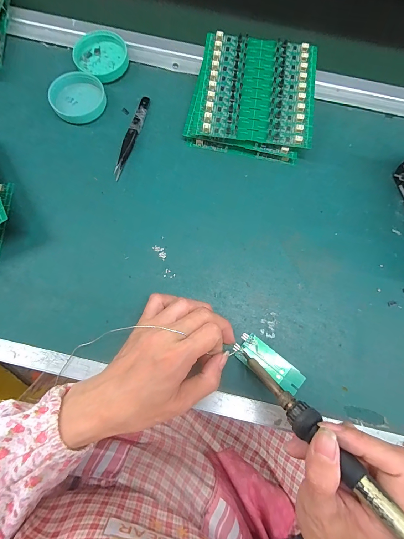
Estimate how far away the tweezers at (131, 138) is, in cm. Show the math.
Edges: (148, 97), (114, 175)
Physical size across the view ≈ 10.2 cm
Size in the image = sqrt((148 - 114)^2 + (175 - 97)^2) = 85 px
Focal length ≈ 260 px
Distance = focal length * physical size / size in the image = 260 * 10.2 / 85 = 31.2 cm
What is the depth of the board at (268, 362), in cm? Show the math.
Edges: (240, 338), (301, 386)
Physical size across the view ≈ 7.4 cm
Size in the image = sqrt((301 - 240)^2 + (386 - 338)^2) = 78 px
Distance = focal length * physical size / size in the image = 260 * 7.4 / 78 = 24.7 cm
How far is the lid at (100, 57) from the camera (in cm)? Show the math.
Edges: (72, 57), (128, 57)
Physical size across the view ≈ 7.2 cm
Size in the image = 128 - 72 = 56 px
Distance = focal length * physical size / size in the image = 260 * 7.2 / 56 = 33.4 cm
